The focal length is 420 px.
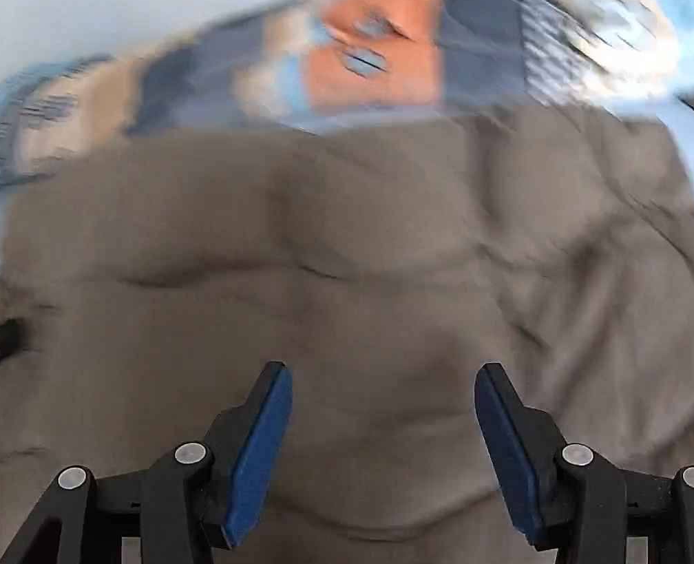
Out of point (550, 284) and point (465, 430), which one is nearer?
point (465, 430)

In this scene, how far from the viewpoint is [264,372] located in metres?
0.111

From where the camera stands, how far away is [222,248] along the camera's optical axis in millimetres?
190

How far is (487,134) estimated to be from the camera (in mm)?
187

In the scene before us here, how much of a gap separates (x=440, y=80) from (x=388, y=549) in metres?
0.511

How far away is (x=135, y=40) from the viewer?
3.010 feet

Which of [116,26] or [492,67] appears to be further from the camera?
[116,26]

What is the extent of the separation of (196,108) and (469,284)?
1.751 feet

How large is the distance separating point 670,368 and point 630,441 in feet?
0.115

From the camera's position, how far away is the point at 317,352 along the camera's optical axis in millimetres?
157

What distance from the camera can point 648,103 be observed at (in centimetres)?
44.6

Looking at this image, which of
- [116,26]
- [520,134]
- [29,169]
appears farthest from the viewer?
[116,26]

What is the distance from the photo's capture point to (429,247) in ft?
0.557

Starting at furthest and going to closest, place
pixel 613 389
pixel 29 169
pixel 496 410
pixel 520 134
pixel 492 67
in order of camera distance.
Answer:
pixel 29 169 → pixel 492 67 → pixel 520 134 → pixel 613 389 → pixel 496 410

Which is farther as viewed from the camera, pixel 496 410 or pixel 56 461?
pixel 56 461

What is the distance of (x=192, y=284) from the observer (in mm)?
183

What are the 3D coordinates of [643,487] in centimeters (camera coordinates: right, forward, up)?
(5.9, 6.2, -4.3)

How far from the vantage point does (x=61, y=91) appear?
0.588m

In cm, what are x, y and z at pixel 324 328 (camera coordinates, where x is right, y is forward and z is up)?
(-0.9, 16.4, -1.8)

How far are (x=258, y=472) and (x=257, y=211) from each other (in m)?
0.138

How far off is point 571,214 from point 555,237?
0.053 ft

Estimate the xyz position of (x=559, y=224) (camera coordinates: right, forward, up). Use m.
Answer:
(0.092, 0.166, 0.024)

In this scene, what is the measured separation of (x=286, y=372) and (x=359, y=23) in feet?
1.712
